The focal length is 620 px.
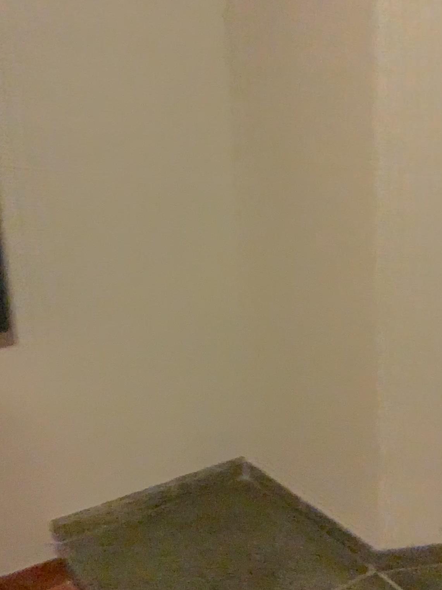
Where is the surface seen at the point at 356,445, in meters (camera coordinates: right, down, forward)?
(0.39, 0.43, 1.79)

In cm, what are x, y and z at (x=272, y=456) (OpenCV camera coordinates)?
(18, 55, 215)

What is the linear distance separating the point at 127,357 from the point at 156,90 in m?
0.85

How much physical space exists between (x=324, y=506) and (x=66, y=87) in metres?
1.46

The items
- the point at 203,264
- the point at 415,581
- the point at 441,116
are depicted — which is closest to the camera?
the point at 441,116

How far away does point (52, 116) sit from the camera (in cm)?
172

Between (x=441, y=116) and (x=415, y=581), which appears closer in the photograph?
(x=441, y=116)

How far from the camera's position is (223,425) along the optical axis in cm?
220

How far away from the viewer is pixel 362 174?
1560 millimetres

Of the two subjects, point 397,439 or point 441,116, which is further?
point 397,439

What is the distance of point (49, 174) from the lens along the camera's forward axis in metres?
1.76

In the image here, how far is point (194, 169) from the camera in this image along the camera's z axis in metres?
1.97

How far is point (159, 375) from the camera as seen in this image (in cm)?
208

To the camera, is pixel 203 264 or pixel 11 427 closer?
pixel 11 427

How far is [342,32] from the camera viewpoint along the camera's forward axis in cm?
150

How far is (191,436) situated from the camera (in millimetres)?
2183

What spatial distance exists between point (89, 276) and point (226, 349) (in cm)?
54

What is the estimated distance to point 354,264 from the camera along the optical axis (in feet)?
5.44

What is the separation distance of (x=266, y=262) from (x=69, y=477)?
93 centimetres

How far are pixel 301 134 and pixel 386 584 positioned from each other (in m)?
1.25

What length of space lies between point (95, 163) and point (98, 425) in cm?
83

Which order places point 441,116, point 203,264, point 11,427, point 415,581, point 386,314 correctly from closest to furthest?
point 441,116 < point 386,314 < point 415,581 < point 11,427 < point 203,264

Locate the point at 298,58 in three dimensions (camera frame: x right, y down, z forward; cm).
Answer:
(21, -63, 162)
